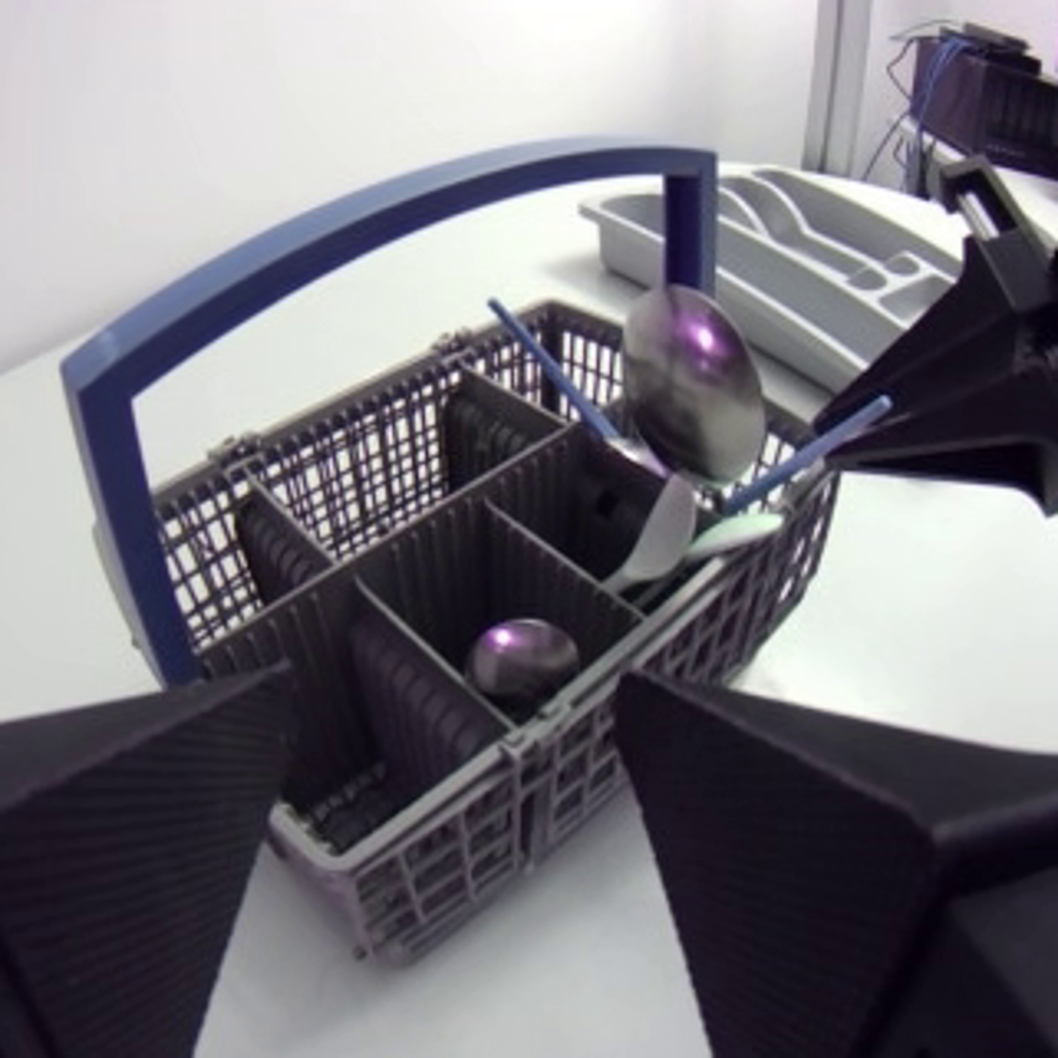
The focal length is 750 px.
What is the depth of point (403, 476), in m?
0.321
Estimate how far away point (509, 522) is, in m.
0.234
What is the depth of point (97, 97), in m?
0.509
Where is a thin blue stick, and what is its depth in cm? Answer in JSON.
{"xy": [548, 367], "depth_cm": 26.3}
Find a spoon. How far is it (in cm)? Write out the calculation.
Location: (522, 664)
Edges: (469, 660), (578, 660)
Size in pixels = 578 - 469 = 109 px
Actual size ≈ 2.7 cm
Depth = focal length × actual size / size in pixels = 750 × 2.7 / 109 = 18.6 cm
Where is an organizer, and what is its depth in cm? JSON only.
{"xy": [426, 515], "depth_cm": 22.9}
